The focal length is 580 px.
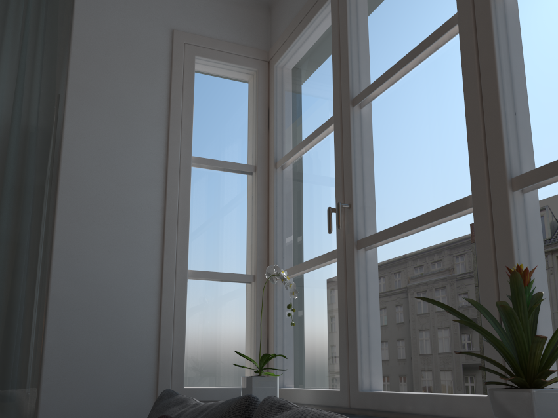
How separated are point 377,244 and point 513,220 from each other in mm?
18141

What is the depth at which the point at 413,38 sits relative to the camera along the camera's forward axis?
2603cm

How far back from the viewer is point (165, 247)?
8.15ft

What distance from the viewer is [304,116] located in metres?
27.7

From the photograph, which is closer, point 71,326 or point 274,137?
point 71,326

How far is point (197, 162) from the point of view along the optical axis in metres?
2.68

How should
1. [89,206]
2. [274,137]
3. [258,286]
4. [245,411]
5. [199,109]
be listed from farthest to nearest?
[199,109], [274,137], [258,286], [89,206], [245,411]

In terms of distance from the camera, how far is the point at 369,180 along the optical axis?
117 feet

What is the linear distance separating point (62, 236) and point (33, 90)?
640 mm

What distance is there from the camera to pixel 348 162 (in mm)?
2100

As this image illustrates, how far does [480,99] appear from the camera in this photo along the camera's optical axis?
152cm

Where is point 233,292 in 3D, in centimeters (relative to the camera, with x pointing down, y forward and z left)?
(442, 3035, 241)

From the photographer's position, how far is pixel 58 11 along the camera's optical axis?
2585mm

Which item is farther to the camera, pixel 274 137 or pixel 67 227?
pixel 274 137

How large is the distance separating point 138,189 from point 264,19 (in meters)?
1.15

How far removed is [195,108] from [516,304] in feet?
98.1

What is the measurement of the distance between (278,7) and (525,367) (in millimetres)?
2350

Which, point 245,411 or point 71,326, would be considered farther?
point 71,326

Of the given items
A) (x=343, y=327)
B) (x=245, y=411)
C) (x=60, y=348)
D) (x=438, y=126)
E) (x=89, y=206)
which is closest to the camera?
(x=245, y=411)

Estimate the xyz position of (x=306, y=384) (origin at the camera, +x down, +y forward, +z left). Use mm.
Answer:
(8228, 26798, -1279)

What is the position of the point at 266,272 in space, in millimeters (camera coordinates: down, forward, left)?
(247, 2224, 47)

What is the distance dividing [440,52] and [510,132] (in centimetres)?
945

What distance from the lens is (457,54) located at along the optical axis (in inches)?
1009
